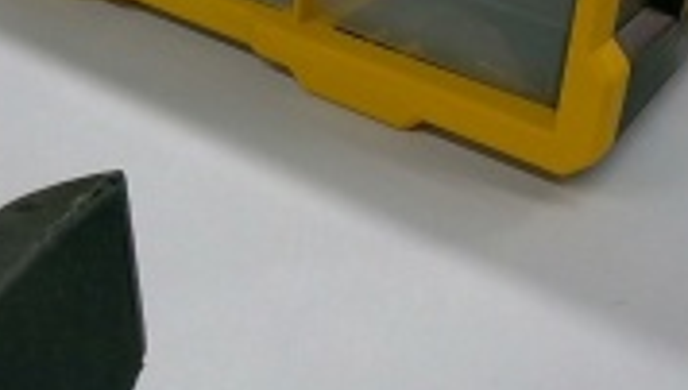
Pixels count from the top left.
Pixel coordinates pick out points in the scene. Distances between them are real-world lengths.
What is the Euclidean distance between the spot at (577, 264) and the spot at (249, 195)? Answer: It's about 11.0 centimetres.
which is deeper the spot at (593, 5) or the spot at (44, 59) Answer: Probably the spot at (44, 59).
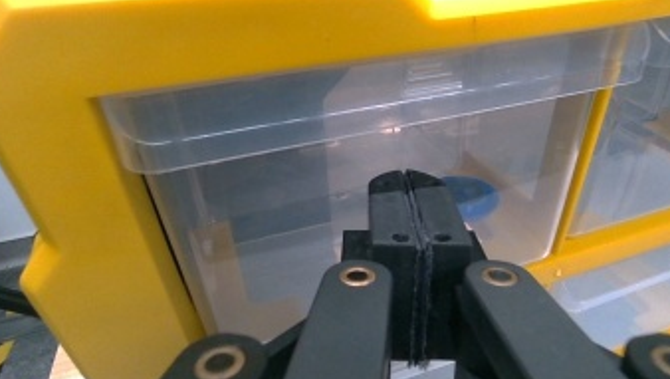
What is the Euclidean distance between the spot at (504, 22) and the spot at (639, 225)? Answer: It's about 12.3 centimetres.
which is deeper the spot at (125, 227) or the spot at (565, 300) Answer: Probably the spot at (565, 300).
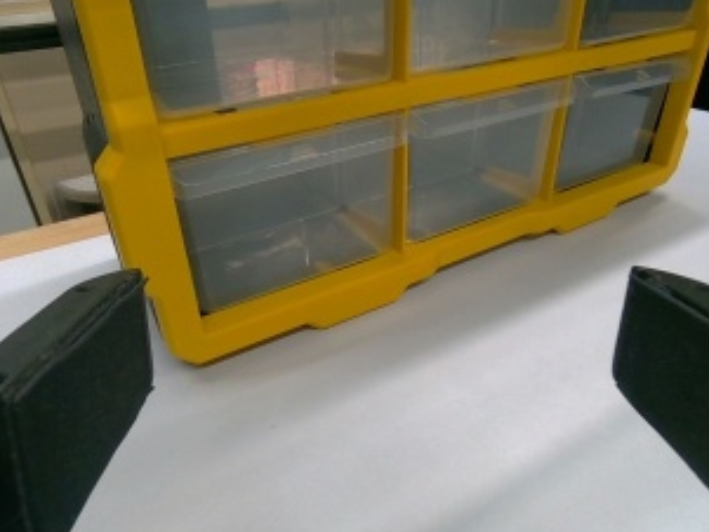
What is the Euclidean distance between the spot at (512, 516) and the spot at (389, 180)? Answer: It's about 16.4 centimetres.
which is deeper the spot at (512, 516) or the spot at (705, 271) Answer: Probably the spot at (705, 271).
